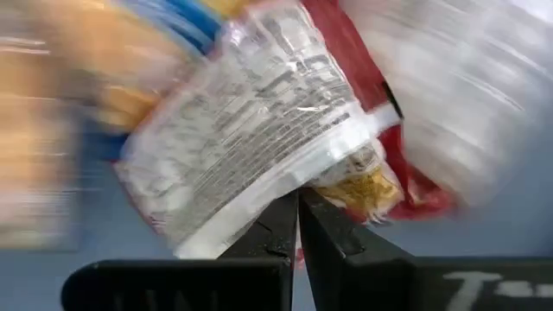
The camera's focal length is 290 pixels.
Using the gripper's own axes, the move from the fingertips to the red-and-white packet seen at x=258, y=130 is 0.02 m left, 0.03 m up and 0.00 m forward.
